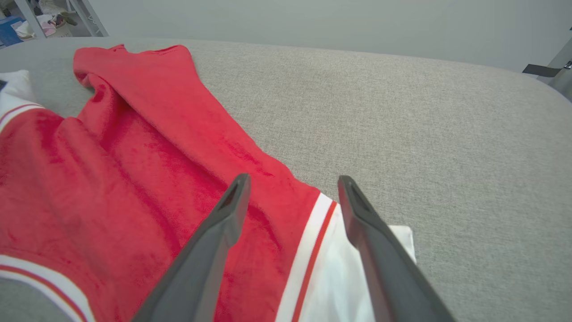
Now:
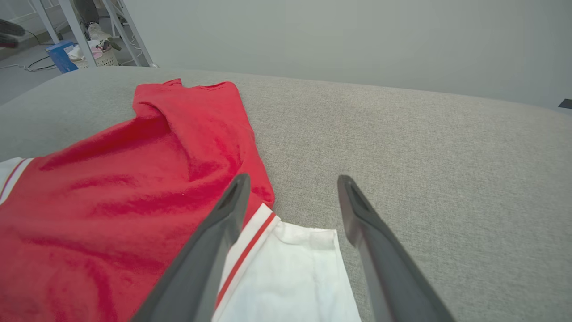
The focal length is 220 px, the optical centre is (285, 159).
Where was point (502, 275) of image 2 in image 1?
[450, 227]
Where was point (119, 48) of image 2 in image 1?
[75, 23]
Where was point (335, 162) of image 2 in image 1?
[287, 124]
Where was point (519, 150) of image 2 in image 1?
[476, 107]
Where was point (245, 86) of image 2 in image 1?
[199, 51]
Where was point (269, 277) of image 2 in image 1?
hidden
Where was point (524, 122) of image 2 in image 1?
[484, 81]
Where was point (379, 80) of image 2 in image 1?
[348, 48]
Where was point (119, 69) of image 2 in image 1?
[62, 40]
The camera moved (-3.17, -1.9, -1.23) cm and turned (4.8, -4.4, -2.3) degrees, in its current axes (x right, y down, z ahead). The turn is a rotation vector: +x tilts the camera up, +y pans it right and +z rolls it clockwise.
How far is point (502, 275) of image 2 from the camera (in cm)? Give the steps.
In image 1: (450, 227)
Lens distortion: too large to triangulate
Depth ≈ 14.9 cm
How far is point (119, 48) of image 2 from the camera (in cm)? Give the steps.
In image 1: (75, 23)
Lens distortion: too large to triangulate
Depth ≈ 138.8 cm
